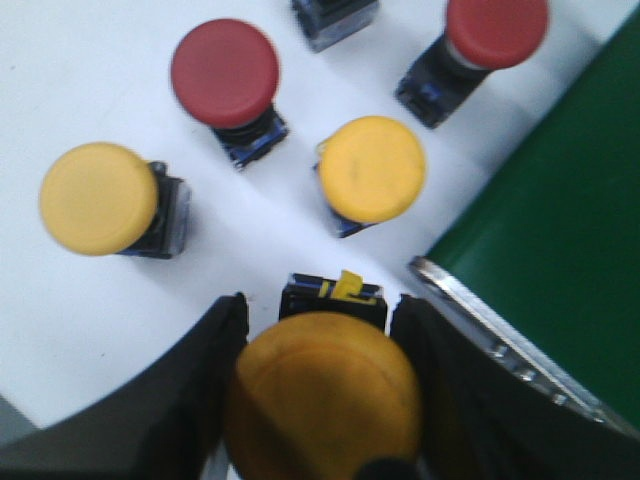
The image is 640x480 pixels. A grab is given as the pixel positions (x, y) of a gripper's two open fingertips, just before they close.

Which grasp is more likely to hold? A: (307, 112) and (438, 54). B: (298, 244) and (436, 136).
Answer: B

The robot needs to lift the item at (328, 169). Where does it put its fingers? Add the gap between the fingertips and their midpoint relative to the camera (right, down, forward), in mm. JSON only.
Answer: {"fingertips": [[305, 135], [419, 227]], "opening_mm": 60, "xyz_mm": [17, -15, 201]}

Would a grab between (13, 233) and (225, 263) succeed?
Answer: Yes

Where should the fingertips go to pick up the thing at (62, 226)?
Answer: [[99, 283], [153, 133]]

